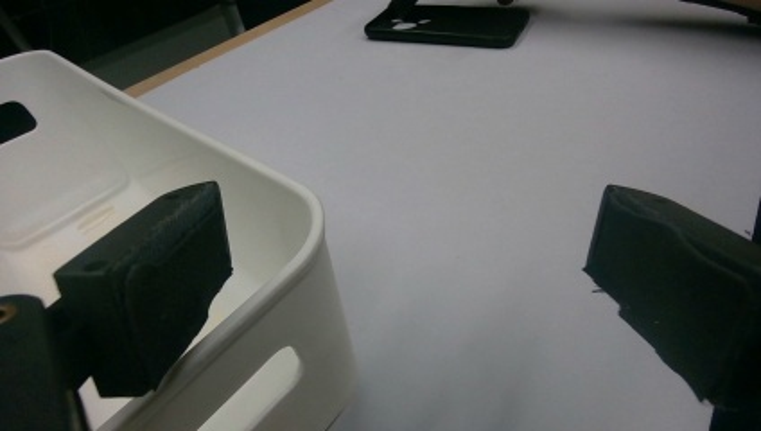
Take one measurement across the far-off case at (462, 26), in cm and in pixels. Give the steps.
True size ≈ 16.8 cm
Endpoints: (368, 23), (523, 28)
Apparent size = √((523 - 368)² + (28 - 23)²) = 155 px
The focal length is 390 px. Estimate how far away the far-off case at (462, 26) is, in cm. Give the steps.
Depth = focal length · true size / apparent size = 390 · 16.8 / 155 = 42.3 cm
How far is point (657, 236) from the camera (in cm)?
7.1
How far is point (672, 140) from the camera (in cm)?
24.7
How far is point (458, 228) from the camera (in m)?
0.22
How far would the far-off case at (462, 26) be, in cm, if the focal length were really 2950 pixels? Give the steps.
Depth = focal length · true size / apparent size = 2950 · 16.8 / 155 = 319.7 cm
